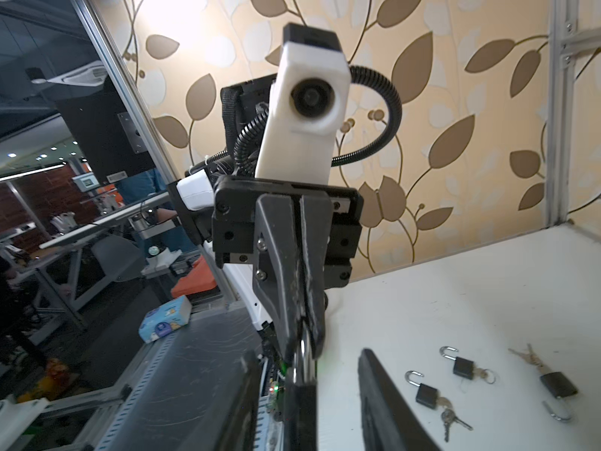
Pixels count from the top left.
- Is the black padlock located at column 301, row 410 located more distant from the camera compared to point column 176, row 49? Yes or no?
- No
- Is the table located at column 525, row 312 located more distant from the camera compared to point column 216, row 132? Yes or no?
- No
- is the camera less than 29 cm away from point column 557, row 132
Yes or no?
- No
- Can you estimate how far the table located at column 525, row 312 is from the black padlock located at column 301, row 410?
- 615 mm
